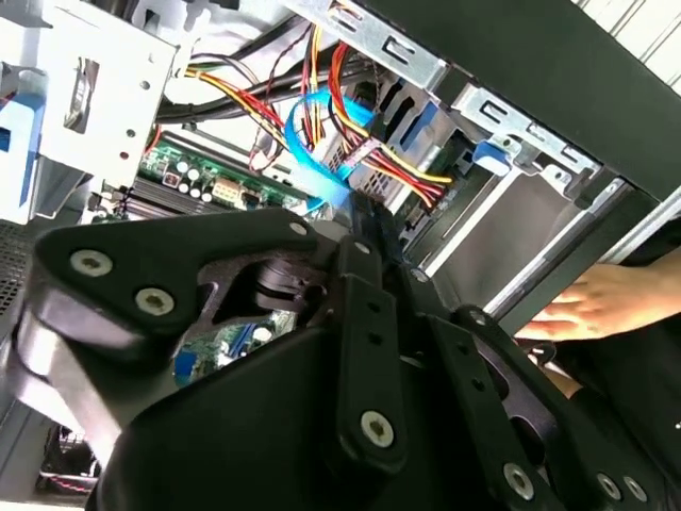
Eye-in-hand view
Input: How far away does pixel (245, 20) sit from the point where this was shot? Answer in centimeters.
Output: Roughly 28.3cm.
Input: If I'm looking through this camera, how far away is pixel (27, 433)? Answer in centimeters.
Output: Somewhere near 33.7cm.
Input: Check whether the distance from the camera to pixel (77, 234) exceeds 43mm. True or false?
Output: true
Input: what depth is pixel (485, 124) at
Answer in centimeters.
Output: Roughly 17.0cm from the viewpoint.
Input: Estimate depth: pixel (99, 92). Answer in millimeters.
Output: About 149mm from the camera.
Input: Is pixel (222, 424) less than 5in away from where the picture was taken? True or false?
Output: true
